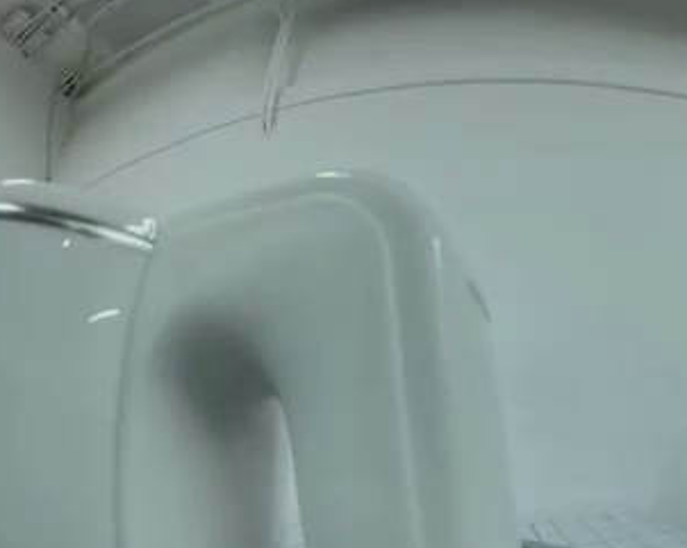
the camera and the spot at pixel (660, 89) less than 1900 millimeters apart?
yes
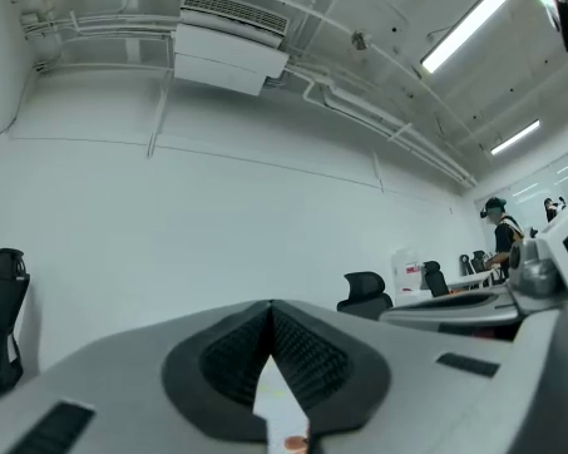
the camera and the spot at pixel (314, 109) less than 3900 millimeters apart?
yes
